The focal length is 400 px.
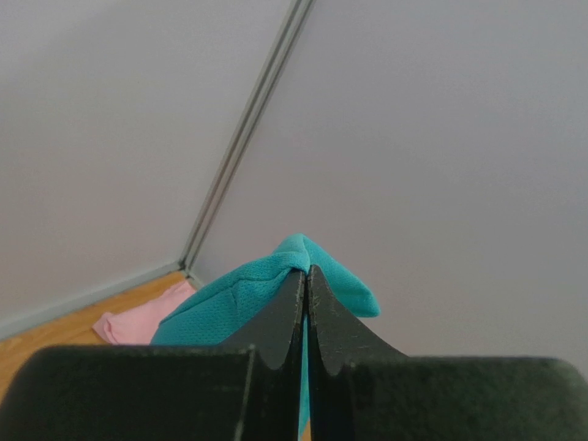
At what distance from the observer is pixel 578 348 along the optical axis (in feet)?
1.82

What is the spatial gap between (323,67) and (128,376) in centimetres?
71.2

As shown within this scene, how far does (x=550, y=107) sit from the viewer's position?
20.22 inches

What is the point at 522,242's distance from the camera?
0.57m

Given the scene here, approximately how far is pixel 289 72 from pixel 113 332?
1.954ft

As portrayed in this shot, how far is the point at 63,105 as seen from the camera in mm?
496

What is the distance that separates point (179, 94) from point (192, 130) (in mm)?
97

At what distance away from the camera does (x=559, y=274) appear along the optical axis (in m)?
0.55

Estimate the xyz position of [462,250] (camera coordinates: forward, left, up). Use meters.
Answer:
(0.619, -0.268, -0.048)

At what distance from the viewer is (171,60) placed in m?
0.57

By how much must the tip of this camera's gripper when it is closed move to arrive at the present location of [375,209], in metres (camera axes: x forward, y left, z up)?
(0.539, -0.138, 0.040)

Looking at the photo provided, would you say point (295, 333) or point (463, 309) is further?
point (463, 309)

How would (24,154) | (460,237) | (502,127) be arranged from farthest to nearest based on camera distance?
1. (460,237)
2. (502,127)
3. (24,154)

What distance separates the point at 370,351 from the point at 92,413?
0.074 feet

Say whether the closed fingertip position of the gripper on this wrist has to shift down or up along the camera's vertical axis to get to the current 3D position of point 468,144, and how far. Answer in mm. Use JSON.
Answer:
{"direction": "up", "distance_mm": 134}

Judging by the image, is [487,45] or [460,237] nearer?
[487,45]

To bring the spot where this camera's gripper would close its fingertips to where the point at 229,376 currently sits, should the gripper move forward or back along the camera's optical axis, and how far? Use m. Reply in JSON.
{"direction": "back", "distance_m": 0.117}

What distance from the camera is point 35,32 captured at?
416mm

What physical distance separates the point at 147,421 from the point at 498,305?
2.214ft

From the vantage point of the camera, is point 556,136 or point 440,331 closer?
point 556,136

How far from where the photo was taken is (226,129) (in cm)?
79.2

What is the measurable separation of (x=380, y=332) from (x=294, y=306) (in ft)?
2.24

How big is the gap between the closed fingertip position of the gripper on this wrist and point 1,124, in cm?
47.5

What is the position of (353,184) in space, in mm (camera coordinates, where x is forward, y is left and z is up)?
(703, -105, 65)

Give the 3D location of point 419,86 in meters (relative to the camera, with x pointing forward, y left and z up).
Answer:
(0.602, -0.193, 0.205)

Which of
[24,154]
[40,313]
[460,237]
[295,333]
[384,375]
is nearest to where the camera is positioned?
[384,375]

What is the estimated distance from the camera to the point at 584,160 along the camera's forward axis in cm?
50.5
